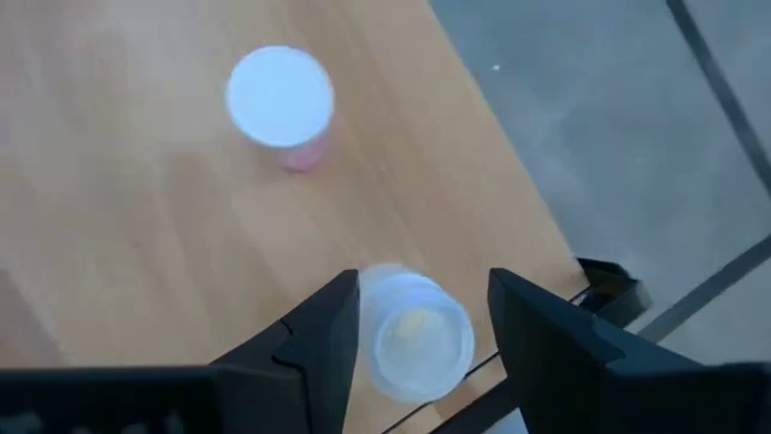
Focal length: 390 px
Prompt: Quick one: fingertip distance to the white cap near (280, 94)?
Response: 6.4 cm from the fingertips.

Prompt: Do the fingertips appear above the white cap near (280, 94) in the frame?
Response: No.

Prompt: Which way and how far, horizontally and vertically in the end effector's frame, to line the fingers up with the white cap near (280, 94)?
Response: The gripper should go 3.9 cm left and 5.0 cm up.

